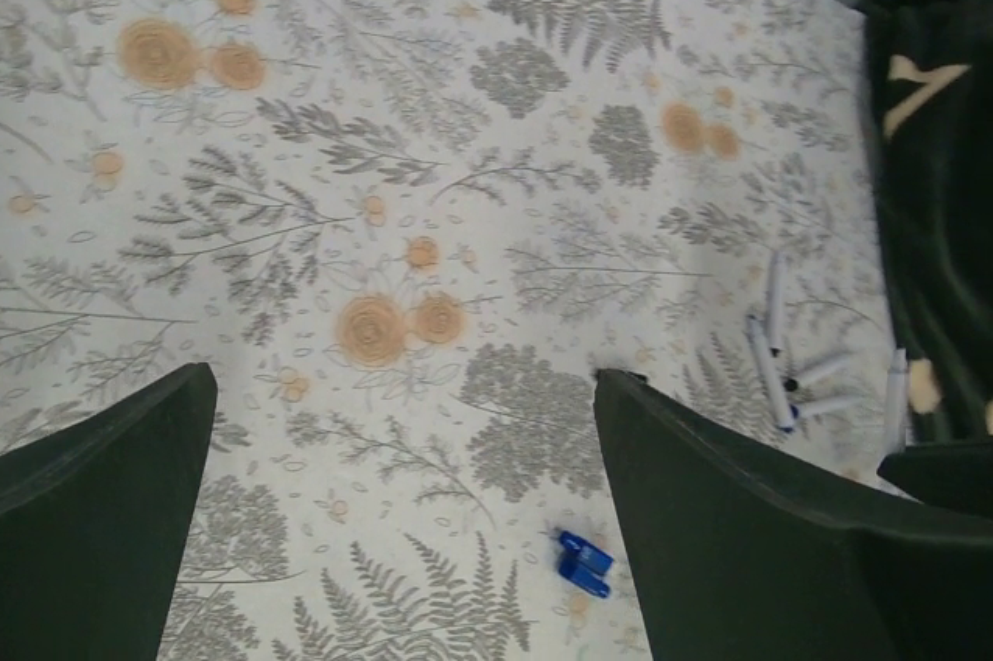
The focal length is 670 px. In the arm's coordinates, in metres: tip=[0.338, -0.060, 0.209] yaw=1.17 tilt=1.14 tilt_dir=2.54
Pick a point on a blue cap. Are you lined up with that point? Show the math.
Blue cap: pixel (576, 574)
Spot straight below the gripper: (248, 414)
Offset right in the picture ≈ 0.184 m
Offset up in the picture ≈ -0.085 m
Picture right, in the arm's axes = (cos(yaw), sin(yaw)) = (cos(1.17), sin(1.17)) = (0.390, 0.921)
Picture up, in the arm's axes = (-sin(yaw), cos(yaw)) = (-0.921, 0.390)
Move = offset right · picture right + offset up · picture up = 0.184 · (0.390, 0.921) + (-0.085) · (-0.921, 0.390) = (0.150, 0.136) m
Goal = tip + move = (0.338, -0.060) + (0.150, 0.136) = (0.488, 0.076) m
Distance to move = √(0.150² + 0.136²) = 0.202 m
Lined up (within 0.02 m)? 0.202 ≥ 0.02, so no
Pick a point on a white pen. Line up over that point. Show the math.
White pen: pixel (783, 412)
Spot straight below the gripper: (248, 414)
Offset right in the picture ≈ 0.368 m
Offset up in the picture ≈ 0.008 m
Picture right, in the arm's axes = (cos(yaw), sin(yaw)) = (cos(1.17), sin(1.17)) = (0.390, 0.921)
Picture up, in the arm's axes = (-sin(yaw), cos(yaw)) = (-0.921, 0.390)
Move = offset right · picture right + offset up · picture up = 0.368 · (0.390, 0.921) + 0.008 · (-0.921, 0.390) = (0.136, 0.342) m
Goal = tip + move = (0.338, -0.060) + (0.136, 0.342) = (0.474, 0.282) m
Distance to move = √(0.136² + 0.342²) = 0.368 m
Lined up to begin with (within 0.02 m)? 0.368 ≥ 0.02, so no
